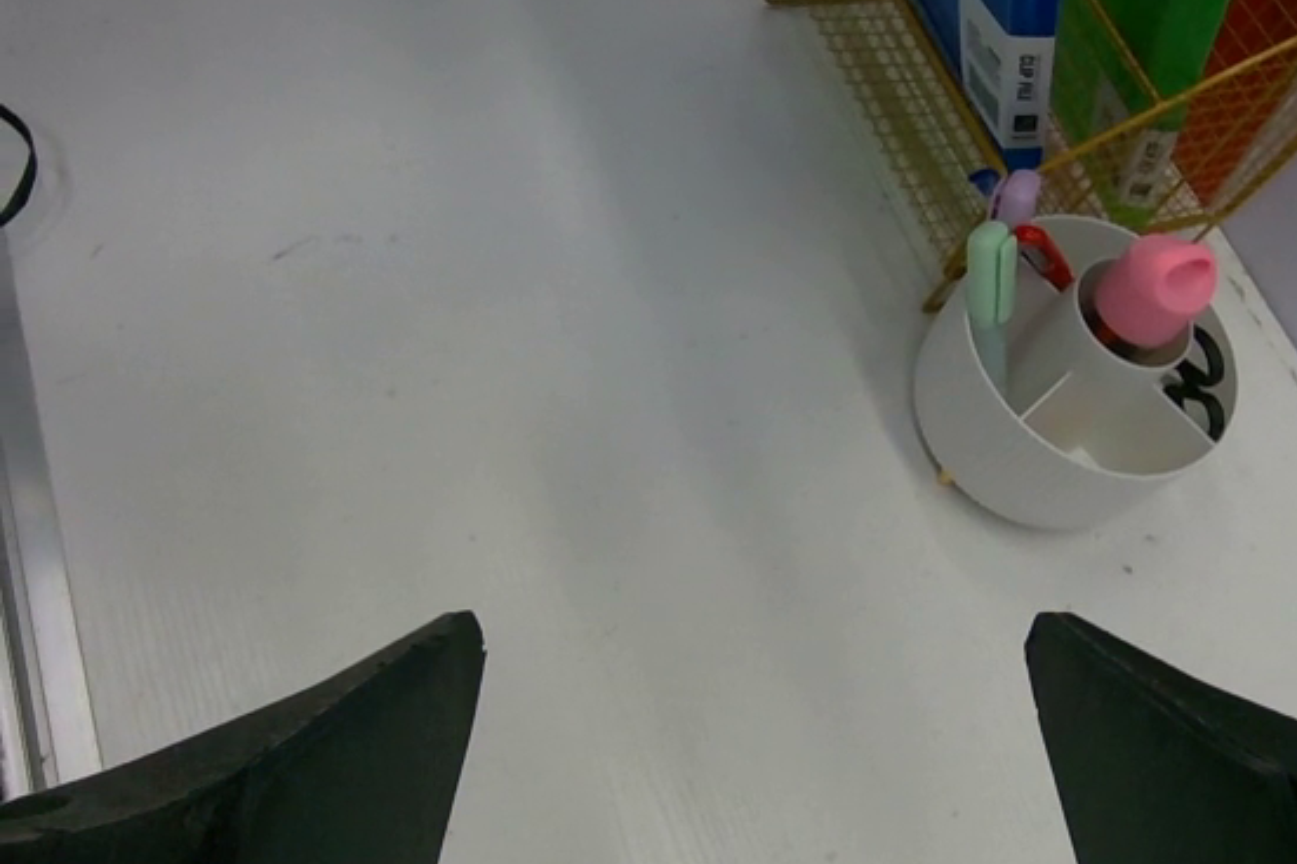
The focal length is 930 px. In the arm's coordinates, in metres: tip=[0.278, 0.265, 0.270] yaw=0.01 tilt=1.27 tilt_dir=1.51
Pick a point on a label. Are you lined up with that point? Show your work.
Label: at (1006, 67)
Going straight down, the gripper lands at: (607, 812)
Offset right in the picture ≈ 0.134 m
Offset up in the picture ≈ 0.282 m
Picture right, in the arm's axes = (cos(yaw), sin(yaw)) = (cos(0.01), sin(0.01)) = (1.000, 0.010)
Picture up, in the arm's axes = (-sin(yaw), cos(yaw)) = (-0.010, 1.000)
Move = offset right * picture right + offset up * picture up = 0.134 * (1.000, 0.010) + 0.282 * (-0.010, 1.000) = (0.131, 0.283) m
Target = tip + move = (0.278, 0.265) + (0.131, 0.283) = (0.409, 0.548) m
Length of the move = sqrt(0.131^2 + 0.283^2) = 0.312 m
Lined up (within 0.02 m)? 0.312 >= 0.02, so no
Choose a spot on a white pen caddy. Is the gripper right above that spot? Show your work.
White pen caddy: at (1086, 432)
Going straight down, the gripper lands at: (607, 812)
Offset right in the picture ≈ 0.217 m
Offset up in the picture ≈ 0.173 m
Picture right, in the arm's axes = (cos(yaw), sin(yaw)) = (cos(0.01), sin(0.01)) = (1.000, 0.010)
Picture up, in the arm's axes = (-sin(yaw), cos(yaw)) = (-0.010, 1.000)
Move = offset right * picture right + offset up * picture up = 0.217 * (1.000, 0.010) + 0.173 * (-0.010, 1.000) = (0.215, 0.175) m
Target = tip + move = (0.278, 0.265) + (0.215, 0.175) = (0.493, 0.440) m
Length of the move = sqrt(0.215^2 + 0.175^2) = 0.277 m
Lined up (within 0.02 m)? 0.277 >= 0.02, so no
